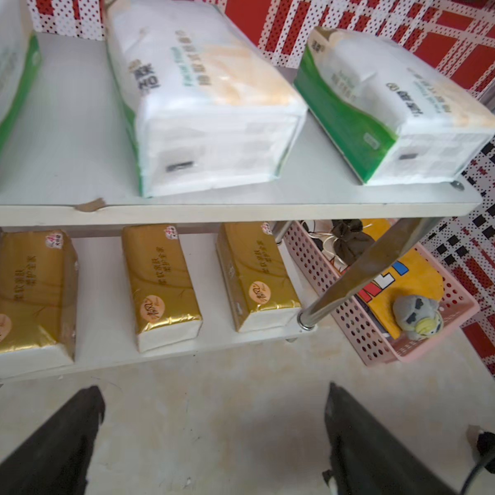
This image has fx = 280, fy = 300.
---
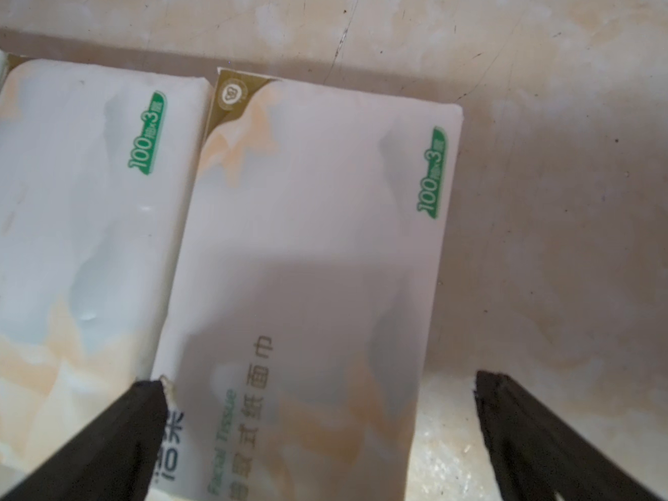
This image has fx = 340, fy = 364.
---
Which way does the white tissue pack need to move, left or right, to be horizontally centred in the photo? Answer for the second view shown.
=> Right
